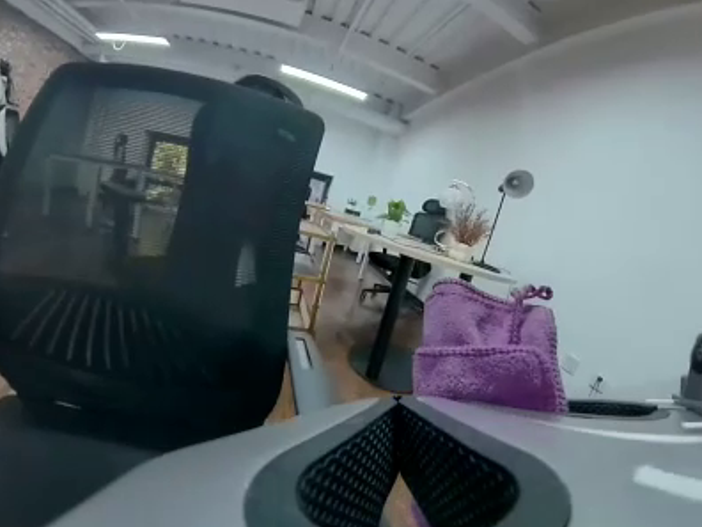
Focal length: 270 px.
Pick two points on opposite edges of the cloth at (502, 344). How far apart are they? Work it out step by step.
Real size ≈ 6.4 cm
Endpoints: (423, 335), (557, 351)
Size in pixels = √((557 − 423)² + (351 − 335)²) = 135 px
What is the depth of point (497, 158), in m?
2.20
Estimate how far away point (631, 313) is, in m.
1.09
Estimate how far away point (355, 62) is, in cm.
332.4
